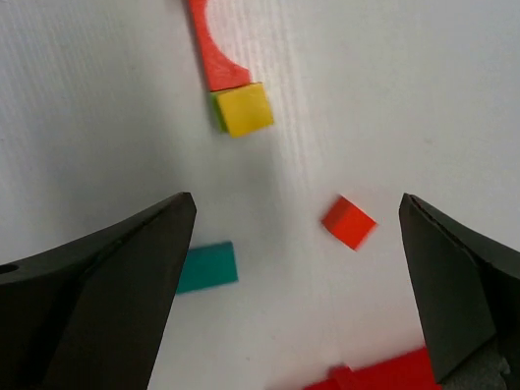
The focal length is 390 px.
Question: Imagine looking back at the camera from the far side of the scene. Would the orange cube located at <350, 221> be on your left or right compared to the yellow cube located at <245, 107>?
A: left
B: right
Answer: A

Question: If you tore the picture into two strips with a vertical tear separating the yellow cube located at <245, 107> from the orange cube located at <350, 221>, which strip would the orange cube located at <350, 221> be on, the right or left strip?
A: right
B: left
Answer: A

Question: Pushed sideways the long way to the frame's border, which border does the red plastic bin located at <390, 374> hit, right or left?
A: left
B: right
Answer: A

